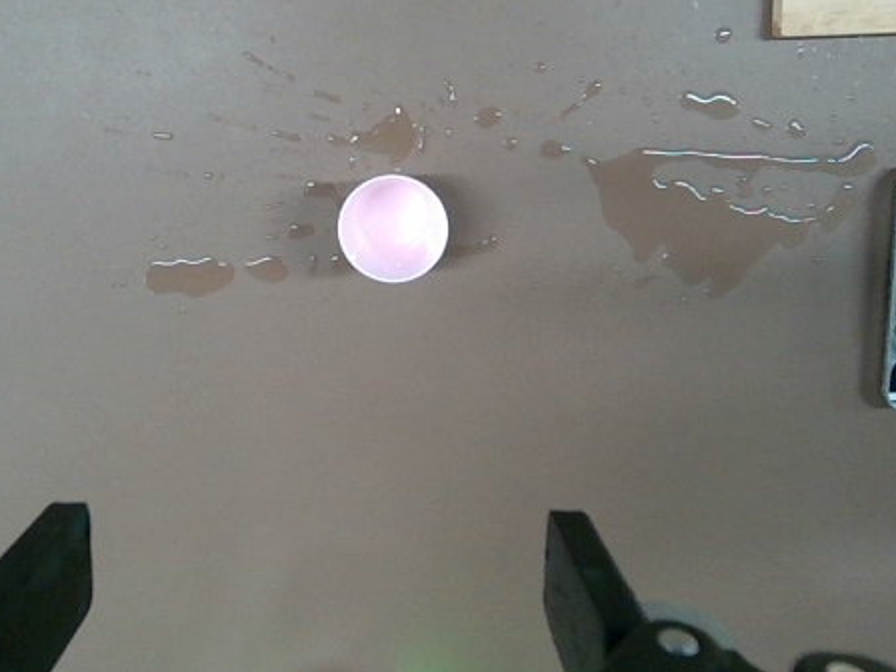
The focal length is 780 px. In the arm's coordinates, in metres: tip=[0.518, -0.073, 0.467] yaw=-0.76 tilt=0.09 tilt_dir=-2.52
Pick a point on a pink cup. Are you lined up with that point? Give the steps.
Pink cup: at (395, 231)
Where the gripper would land: (363, 249)
Offset right in the picture ≈ 0.024 m
Offset up in the picture ≈ 0.010 m
Picture right, in the arm's axes = (cos(yaw), sin(yaw)) = (cos(-0.76), sin(-0.76)) = (0.725, -0.689)
Picture up, in the arm's axes = (-sin(yaw), cos(yaw)) = (0.689, 0.725)
Move = offset right × picture right + offset up × picture up = 0.024 × (0.725, -0.689) + 0.010 × (0.689, 0.725) = (0.024, -0.009) m
Target = tip + move = (0.518, -0.073) + (0.024, -0.009) = (0.542, -0.082) m
Distance to move = √(0.024² + (-0.009)²) = 0.026 m
Lined up (within 0.02 m)? 0.026 ≥ 0.02, so no
